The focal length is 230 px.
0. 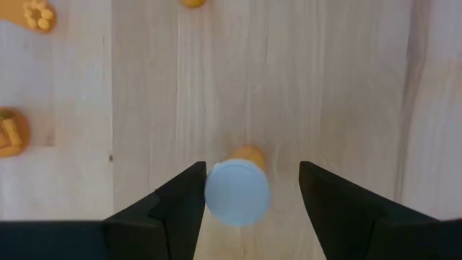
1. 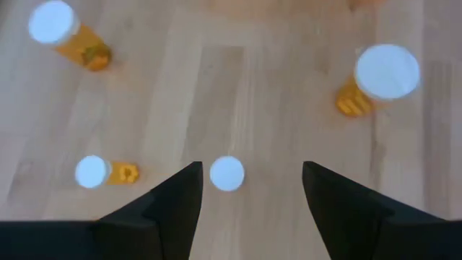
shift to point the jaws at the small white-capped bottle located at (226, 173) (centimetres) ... left 1.5 / down 3.3
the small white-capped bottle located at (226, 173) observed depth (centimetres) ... 17.4
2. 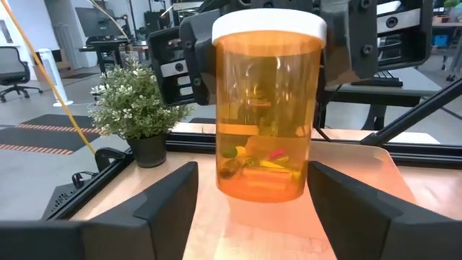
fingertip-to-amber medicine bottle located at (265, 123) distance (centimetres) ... 3.4
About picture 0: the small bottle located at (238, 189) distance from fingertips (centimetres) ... 1.9
